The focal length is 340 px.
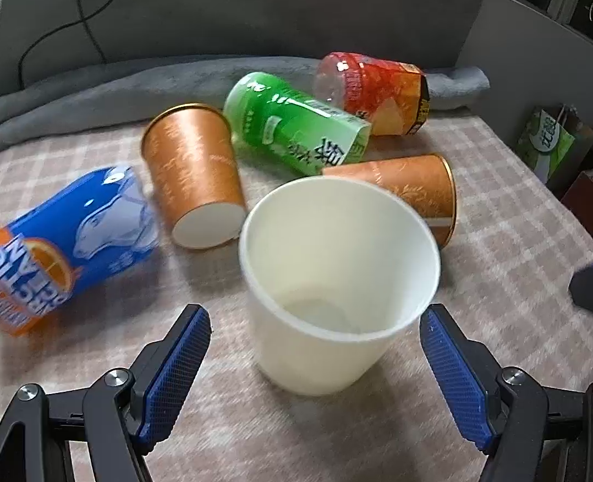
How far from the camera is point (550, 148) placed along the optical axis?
53.1cm

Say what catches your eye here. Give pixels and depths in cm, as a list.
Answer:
- red snack tube [372,93]: 26.9 cm
- white paper cup [339,288]: 17.8 cm
- blue-orange can [64,250]: 15.3 cm
- green can [295,126]: 24.7 cm

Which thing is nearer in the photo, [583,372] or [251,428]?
[251,428]

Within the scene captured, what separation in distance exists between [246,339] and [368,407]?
0.080m

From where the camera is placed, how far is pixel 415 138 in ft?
1.139

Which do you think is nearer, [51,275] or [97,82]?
[51,275]

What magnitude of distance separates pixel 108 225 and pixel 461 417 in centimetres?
18.1

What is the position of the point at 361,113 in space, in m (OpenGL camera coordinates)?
(0.056, 0.111, -0.277)

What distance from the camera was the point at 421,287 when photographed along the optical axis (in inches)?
4.95

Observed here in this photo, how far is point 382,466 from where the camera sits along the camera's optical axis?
149mm

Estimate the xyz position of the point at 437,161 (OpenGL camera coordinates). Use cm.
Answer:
(9.3, 5.2, -20.7)

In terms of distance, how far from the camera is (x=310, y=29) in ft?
1.095

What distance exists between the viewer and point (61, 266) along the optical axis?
15.3 centimetres

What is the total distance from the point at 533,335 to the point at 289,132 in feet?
0.809

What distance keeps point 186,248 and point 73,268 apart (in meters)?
0.084

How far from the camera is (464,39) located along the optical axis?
0.387m

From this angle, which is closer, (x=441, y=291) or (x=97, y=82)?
(x=441, y=291)

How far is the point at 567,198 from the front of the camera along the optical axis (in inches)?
21.93
